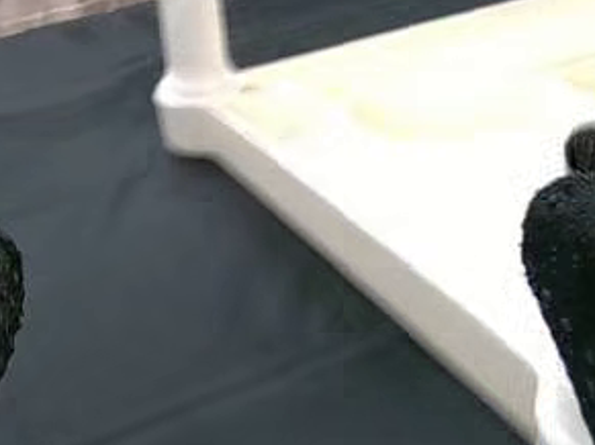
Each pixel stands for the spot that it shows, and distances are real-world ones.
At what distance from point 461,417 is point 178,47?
11.13 inches

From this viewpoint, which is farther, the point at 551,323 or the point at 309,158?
the point at 309,158

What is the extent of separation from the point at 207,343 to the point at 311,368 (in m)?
0.044

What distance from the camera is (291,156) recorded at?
16.38 inches

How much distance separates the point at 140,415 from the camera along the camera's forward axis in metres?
0.297

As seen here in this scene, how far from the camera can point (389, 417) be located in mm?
289

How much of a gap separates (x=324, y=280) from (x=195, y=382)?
7.7 centimetres

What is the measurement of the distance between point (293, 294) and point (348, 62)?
0.728 feet

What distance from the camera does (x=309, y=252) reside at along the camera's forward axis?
0.378 metres

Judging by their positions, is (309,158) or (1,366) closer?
(1,366)

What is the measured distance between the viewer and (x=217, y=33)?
486mm

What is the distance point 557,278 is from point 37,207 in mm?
380

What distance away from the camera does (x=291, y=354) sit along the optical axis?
1.050 ft

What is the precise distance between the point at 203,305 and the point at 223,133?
0.442 ft

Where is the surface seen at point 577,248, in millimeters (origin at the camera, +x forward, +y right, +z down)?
(91, 29, 3)

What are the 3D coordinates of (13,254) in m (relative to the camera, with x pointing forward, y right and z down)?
(0.097, -0.034, 0.004)

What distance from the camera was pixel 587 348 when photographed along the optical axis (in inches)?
3.55

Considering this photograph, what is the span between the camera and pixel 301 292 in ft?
1.158

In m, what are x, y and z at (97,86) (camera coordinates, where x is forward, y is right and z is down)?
(0.590, -0.146, -0.099)

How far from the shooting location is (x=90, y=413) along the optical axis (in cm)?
29.9
